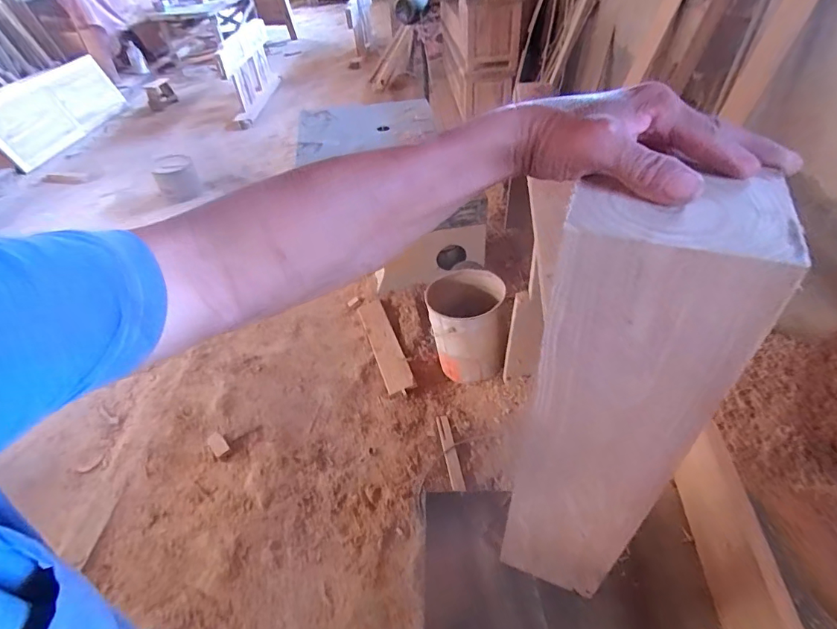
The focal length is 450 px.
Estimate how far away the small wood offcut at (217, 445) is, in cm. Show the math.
Endpoints: (211, 434), (225, 456)
True size ≈ 9.5 cm
Size in pixels = √((225 − 211)² + (456 − 434)²) = 26 px
Depth = focal length × true size ÷ size in pixels = 450 × 9.5 ÷ 26 = 164.4 cm
